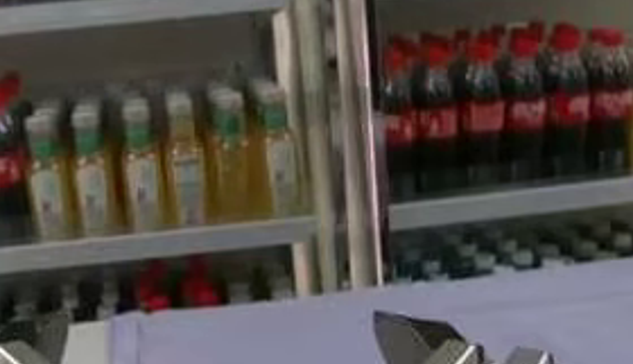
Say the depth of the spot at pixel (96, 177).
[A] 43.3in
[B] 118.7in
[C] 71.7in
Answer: [A]
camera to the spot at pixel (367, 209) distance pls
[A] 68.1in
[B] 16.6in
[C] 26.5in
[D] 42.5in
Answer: [D]
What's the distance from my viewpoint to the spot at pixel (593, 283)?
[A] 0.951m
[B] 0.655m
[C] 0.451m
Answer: [B]
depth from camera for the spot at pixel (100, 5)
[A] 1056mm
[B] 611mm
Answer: [A]
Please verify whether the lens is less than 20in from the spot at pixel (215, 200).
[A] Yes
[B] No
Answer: [B]
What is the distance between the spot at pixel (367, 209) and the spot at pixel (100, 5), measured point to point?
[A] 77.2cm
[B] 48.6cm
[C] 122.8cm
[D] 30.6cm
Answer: [B]
